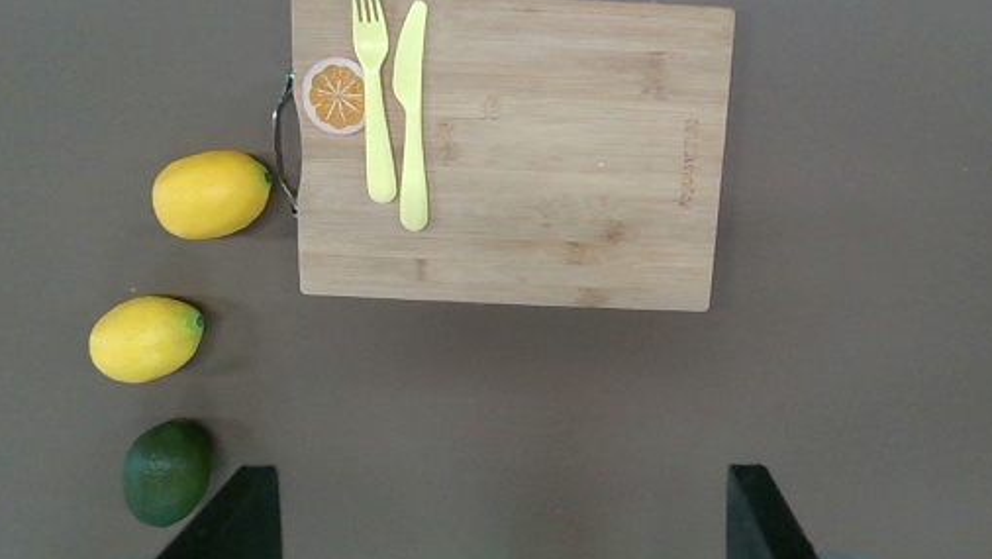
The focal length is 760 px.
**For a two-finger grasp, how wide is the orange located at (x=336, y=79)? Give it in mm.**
47 millimetres

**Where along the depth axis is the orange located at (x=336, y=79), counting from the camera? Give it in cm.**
57 centimetres

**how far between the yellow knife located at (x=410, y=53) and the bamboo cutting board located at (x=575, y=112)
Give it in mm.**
131 millimetres

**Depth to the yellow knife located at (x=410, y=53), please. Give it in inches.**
22 inches

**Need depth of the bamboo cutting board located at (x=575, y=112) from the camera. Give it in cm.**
58 centimetres

